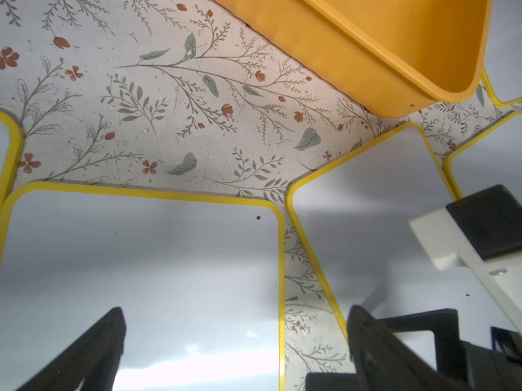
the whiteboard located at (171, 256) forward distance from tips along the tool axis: 0.077 m
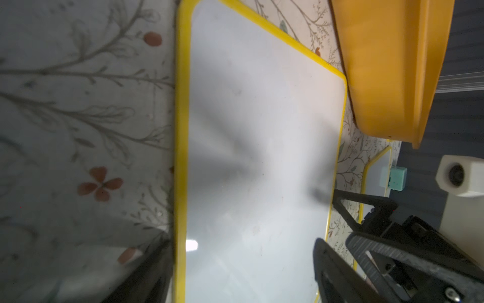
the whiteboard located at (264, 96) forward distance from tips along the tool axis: 0.068 m
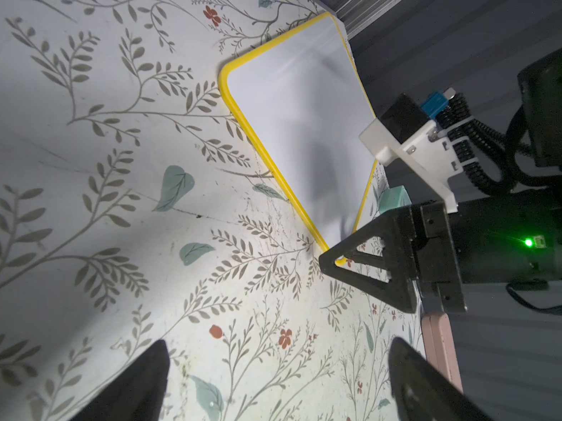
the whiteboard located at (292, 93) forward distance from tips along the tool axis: 0.220 m
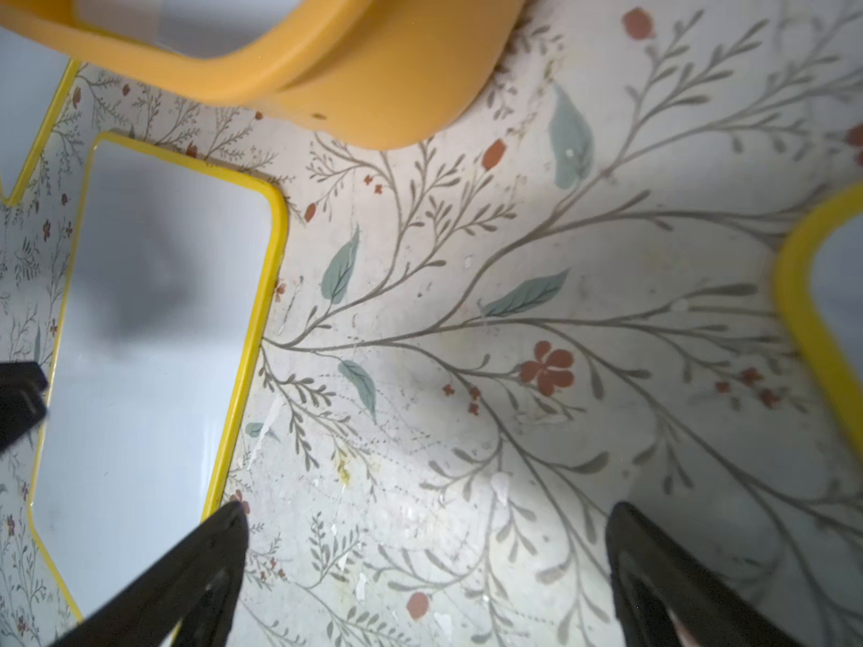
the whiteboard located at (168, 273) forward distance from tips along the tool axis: 0.139 m
